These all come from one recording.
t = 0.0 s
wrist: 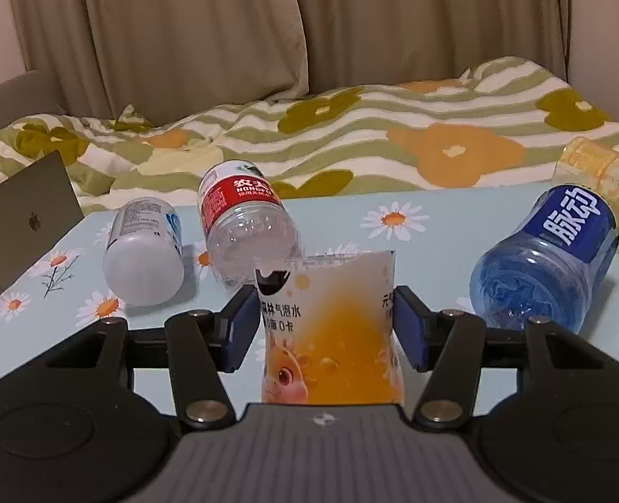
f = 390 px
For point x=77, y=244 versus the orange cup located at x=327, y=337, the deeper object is point x=77, y=244.
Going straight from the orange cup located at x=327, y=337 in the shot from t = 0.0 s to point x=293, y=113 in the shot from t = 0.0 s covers 113 centimetres.
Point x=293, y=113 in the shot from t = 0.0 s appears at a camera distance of 116 centimetres.
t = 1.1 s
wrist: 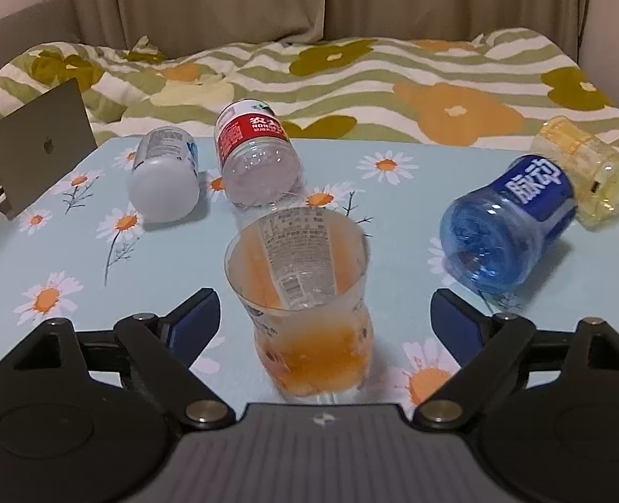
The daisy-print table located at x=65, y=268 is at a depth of 29 centimetres.
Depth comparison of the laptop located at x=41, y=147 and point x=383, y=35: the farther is point x=383, y=35.
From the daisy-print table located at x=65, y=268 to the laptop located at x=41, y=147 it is 53 centimetres.
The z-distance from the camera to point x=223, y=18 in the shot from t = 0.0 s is 119 centimetres.
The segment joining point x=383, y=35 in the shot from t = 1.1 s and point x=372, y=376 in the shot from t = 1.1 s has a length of 141 centimetres.
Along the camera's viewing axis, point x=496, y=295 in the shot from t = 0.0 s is 18 centimetres out.
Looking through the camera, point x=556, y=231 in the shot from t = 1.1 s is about 22 centimetres away.
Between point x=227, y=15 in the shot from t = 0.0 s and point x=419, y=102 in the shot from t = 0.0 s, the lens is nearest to point x=419, y=102 in the shot from t = 0.0 s.
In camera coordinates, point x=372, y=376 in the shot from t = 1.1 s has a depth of 21 centimetres.
